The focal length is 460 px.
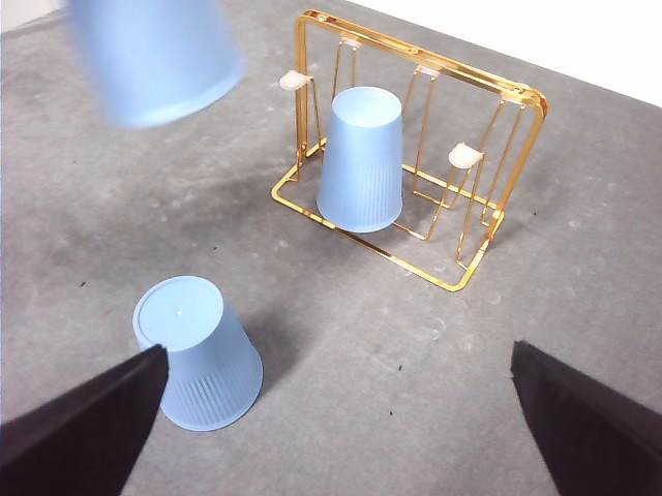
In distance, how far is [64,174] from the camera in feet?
1.731

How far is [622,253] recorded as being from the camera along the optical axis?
1.555 ft

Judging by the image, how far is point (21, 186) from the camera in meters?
0.515

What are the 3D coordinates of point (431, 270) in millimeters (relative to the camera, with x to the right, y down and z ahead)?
(91, 23, 458)

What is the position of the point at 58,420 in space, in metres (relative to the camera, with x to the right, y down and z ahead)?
(-0.050, 0.031, 0.084)

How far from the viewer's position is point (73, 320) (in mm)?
415

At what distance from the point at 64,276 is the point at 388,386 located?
31.8 cm

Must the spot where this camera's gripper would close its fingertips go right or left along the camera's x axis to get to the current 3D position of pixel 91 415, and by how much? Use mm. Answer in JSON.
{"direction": "left", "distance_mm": 49}

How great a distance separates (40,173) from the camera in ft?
1.732

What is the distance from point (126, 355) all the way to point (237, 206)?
0.188m

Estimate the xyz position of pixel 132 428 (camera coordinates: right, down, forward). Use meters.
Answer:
(-0.046, 0.041, 0.106)

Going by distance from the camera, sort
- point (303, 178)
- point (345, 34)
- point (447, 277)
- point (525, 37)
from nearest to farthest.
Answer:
point (345, 34)
point (447, 277)
point (303, 178)
point (525, 37)

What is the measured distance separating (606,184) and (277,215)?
376 millimetres

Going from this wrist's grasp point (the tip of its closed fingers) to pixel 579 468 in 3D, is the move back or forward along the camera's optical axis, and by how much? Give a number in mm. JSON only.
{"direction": "back", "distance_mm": 30}

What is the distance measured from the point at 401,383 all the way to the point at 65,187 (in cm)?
41.5

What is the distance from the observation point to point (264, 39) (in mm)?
721

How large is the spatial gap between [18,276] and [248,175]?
0.808 feet

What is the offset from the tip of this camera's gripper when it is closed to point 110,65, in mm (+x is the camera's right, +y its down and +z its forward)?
(-113, -119, 107)

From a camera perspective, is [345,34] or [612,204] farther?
[612,204]

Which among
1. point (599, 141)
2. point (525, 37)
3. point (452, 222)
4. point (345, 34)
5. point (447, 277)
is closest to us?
point (345, 34)

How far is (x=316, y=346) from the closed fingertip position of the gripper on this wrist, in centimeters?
28.8

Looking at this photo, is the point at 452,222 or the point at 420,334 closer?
the point at 420,334

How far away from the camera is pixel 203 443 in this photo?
1.156ft

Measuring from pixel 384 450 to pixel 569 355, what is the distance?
0.182 m

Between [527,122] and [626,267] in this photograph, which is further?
[527,122]

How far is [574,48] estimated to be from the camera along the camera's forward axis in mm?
656

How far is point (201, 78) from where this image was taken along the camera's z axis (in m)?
0.242
